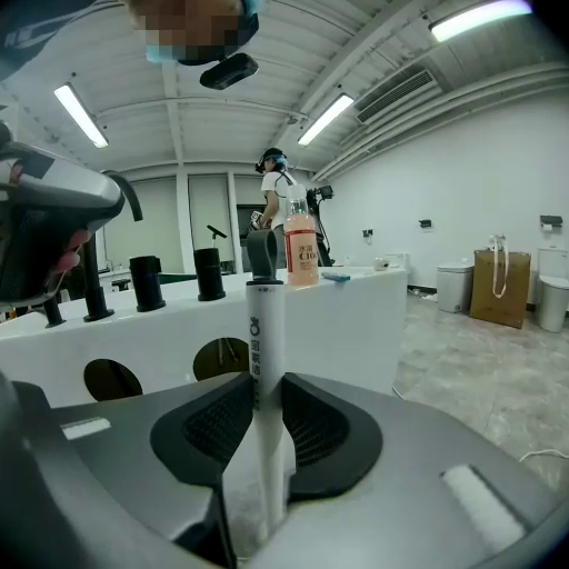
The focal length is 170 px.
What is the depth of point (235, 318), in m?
0.241
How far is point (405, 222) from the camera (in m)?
2.021
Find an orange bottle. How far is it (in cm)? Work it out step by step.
Pixel: (299, 253)
Edges: (284, 236), (315, 234)
Size in the image = sqrt((315 - 284)**2 + (236 - 234)**2) = 31 px
Physical size ~ 5.6 cm
Depth = focal length * physical size / size in the image = 170 * 5.6 / 31 = 30.7 cm
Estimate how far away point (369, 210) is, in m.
2.559
